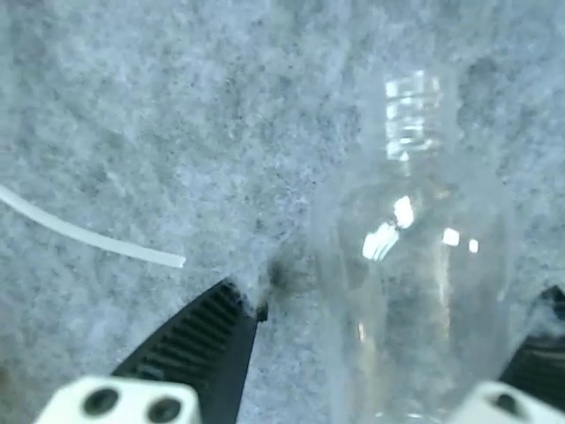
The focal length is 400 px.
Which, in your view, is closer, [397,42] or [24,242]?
[397,42]

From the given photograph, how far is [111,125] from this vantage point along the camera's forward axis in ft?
0.334

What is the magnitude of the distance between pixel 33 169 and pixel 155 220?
35 millimetres

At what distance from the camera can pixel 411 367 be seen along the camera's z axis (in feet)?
0.402

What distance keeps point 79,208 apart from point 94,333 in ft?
0.151

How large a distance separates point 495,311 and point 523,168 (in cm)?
4.3

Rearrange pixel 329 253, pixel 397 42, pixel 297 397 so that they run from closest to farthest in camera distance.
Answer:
pixel 397 42
pixel 329 253
pixel 297 397

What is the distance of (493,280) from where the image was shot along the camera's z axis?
0.363ft

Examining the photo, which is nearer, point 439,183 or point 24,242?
point 439,183

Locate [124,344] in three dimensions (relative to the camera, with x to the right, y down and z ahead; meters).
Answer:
(-0.053, 0.045, 0.134)

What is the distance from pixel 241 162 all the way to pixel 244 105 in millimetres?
14

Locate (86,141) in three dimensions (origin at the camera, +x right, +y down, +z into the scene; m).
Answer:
(-0.051, -0.018, 0.105)

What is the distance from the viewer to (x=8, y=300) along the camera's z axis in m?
0.131

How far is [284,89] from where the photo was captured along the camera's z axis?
94 millimetres

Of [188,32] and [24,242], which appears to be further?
[24,242]

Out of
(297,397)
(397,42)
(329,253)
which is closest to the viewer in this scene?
(397,42)

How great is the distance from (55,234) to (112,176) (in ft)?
0.093

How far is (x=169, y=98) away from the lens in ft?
0.320

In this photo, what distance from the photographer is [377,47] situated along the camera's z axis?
0.089 metres

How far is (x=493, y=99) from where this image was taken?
91mm

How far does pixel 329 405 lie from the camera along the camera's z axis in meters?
0.136

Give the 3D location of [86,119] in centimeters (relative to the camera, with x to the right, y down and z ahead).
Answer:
(-5.0, -2.3, 10.2)
